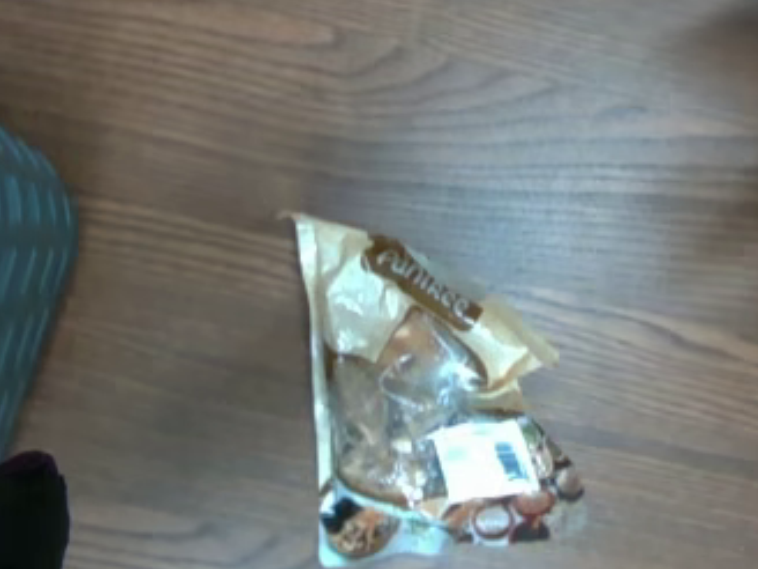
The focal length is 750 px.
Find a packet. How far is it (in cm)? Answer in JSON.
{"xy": [444, 473], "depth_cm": 42.1}
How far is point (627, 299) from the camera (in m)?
0.440
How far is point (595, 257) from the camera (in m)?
0.438
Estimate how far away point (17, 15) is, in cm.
40.9
